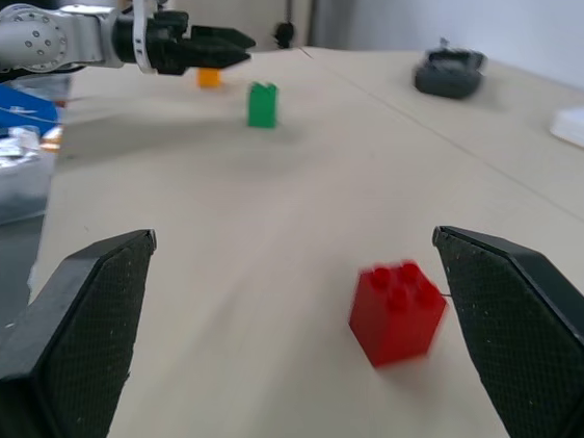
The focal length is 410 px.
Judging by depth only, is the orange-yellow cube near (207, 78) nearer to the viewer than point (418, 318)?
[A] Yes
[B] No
B
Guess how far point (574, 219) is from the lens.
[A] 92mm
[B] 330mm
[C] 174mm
B
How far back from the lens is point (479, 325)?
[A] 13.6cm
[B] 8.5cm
B
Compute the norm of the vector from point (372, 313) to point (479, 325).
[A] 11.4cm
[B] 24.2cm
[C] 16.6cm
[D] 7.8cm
A
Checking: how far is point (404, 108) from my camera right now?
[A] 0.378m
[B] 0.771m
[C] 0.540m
C
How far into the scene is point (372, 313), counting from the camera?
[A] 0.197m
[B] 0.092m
A
